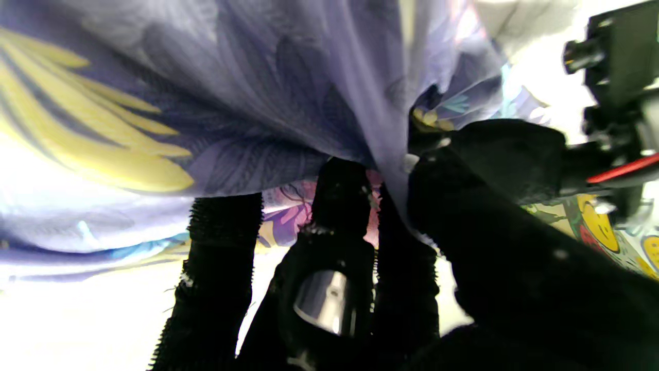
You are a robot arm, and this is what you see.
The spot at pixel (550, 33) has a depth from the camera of 22 centimetres.
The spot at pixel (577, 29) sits 23 centimetres from the camera.
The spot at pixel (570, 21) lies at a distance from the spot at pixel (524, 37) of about 3 centimetres.
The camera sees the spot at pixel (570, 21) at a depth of 22 centimetres.
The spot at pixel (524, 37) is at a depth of 22 centimetres.
